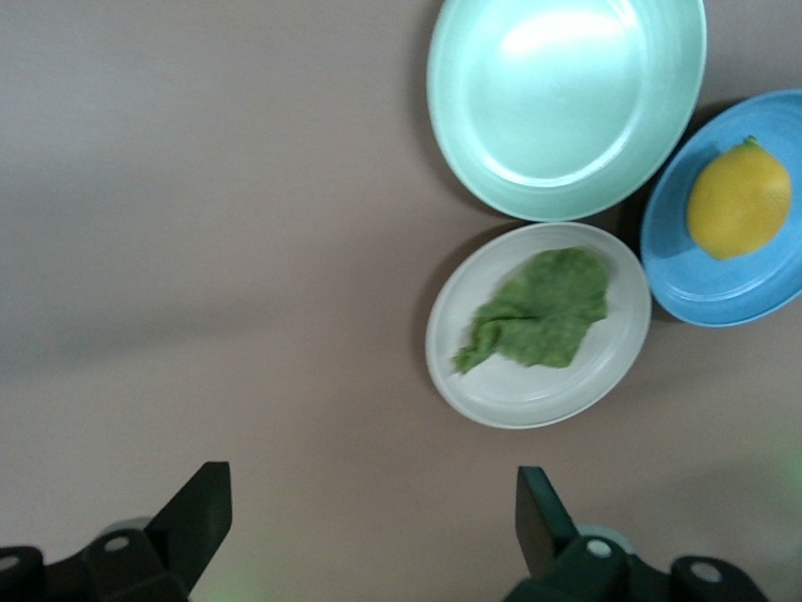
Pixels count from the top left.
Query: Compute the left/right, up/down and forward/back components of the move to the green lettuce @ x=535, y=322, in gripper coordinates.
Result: right 4.8 inches, up 1.0 inches and forward 10.1 inches
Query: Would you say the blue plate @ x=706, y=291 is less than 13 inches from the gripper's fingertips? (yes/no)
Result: no
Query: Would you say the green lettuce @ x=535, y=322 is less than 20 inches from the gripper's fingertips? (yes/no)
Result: yes
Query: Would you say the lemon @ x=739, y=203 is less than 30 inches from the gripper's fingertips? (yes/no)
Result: yes
